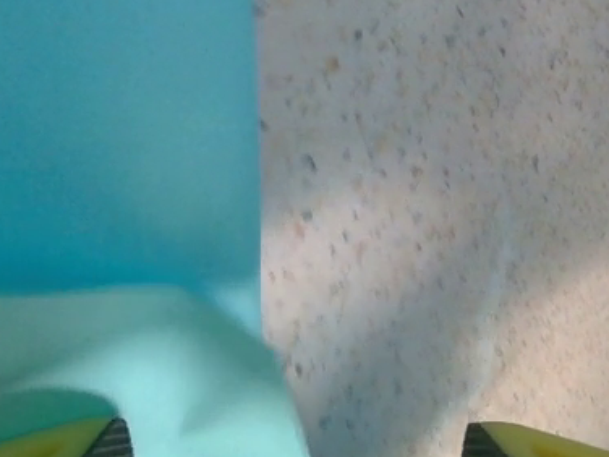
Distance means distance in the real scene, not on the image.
(1) How far off is point (504,51) from point (523,65)?
Solution: Approx. 0.6 inches.
(2) What's the length of the vector from point (170,81) to point (596,213)?
Solution: Approx. 8.9 inches.
(3) Need depth of point (170,81) from the camera.
Solution: Approx. 3.7 inches.
(4) Quick sanity check: point (313,21) more than 6 inches out from the camera? Reply YES or NO.
Solution: NO.
(5) How far from the camera would you say point (504,51) is?
Solution: Approx. 6.7 inches.
(6) I want to know how far point (596,213) is from the camera.
Solution: Approx. 10.6 inches.
